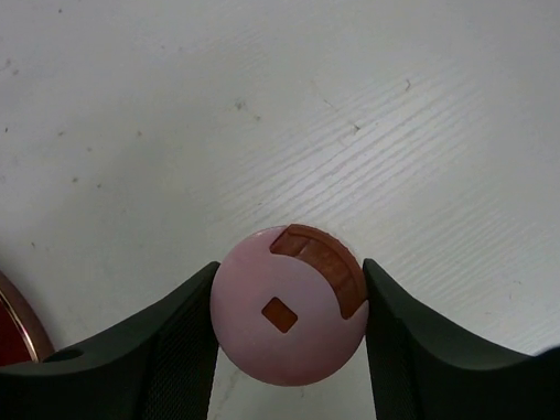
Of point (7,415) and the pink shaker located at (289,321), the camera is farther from the pink shaker located at (289,321).
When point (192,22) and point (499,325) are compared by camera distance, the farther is point (192,22).
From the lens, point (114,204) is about 252 millimetres away.
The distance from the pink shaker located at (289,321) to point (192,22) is 211 millimetres.
